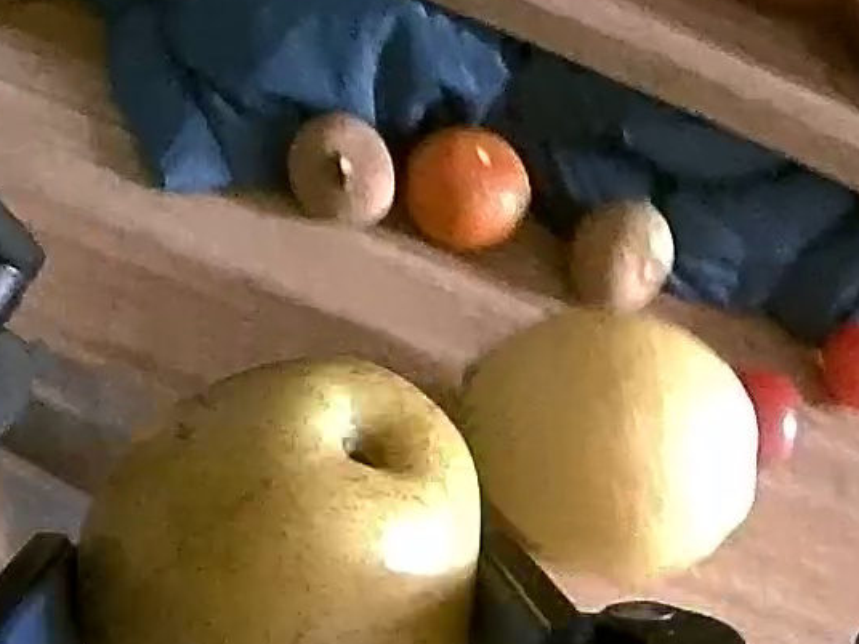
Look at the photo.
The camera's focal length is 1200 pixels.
Suppose the green-yellow pear near x=281, y=545 is rotated so it points at the orange fruit near x=468, y=191. Does it then point left or right in the camera's view?

Right.

Suppose a radar at the camera lens pinged once. Would the echo off the orange fruit near x=468, y=191 arrive after the echo off the green-yellow pear near x=281, y=545?

Yes.

If someone at the camera is told to take the rightmost of the two, which do they pick, the green-yellow pear near x=281, y=545 or the orange fruit near x=468, y=191?

The orange fruit.

